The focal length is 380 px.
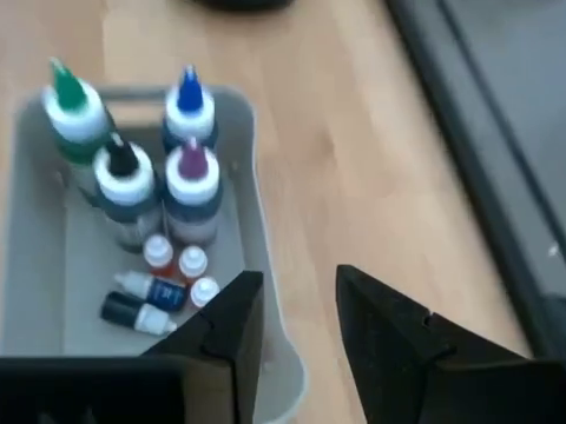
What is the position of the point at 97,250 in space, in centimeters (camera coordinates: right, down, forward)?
(-13.0, 2.7, 26.0)

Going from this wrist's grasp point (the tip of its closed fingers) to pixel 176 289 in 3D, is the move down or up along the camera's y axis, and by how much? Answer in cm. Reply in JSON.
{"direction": "down", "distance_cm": 3.2}

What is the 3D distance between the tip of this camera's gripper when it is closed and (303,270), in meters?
0.186

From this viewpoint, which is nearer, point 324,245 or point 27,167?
point 27,167

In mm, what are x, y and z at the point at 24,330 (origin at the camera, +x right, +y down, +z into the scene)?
(-133, 61, 188)

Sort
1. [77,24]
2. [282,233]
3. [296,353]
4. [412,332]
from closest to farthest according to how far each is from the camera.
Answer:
1. [412,332]
2. [296,353]
3. [282,233]
4. [77,24]

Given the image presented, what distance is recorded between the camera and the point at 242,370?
6.8 centimetres

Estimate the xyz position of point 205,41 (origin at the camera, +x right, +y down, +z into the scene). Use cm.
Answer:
(-7.4, -16.3, 36.2)

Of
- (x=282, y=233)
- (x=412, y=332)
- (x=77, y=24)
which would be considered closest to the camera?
(x=412, y=332)

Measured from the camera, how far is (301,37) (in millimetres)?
395

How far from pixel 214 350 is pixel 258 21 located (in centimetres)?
39.5

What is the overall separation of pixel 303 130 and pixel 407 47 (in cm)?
17.4

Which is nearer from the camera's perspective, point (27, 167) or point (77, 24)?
point (27, 167)

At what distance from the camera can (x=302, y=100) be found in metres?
0.361

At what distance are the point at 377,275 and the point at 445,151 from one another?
0.153m

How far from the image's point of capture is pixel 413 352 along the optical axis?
6.4cm

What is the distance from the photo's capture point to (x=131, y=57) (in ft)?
1.097

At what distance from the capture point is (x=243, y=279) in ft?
0.306

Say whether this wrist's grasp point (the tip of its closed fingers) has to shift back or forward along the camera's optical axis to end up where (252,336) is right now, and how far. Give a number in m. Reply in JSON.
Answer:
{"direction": "back", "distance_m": 0.031}

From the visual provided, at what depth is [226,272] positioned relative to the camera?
27.6cm

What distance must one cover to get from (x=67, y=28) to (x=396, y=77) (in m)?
0.321

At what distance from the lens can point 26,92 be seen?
29.6cm

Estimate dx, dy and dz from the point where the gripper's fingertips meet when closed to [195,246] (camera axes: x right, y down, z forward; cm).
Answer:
(-6.5, 0.5, 15.0)

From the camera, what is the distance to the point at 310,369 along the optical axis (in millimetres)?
265

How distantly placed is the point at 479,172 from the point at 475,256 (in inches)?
3.04

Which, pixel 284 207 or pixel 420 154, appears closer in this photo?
pixel 284 207

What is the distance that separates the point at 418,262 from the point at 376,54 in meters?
0.228
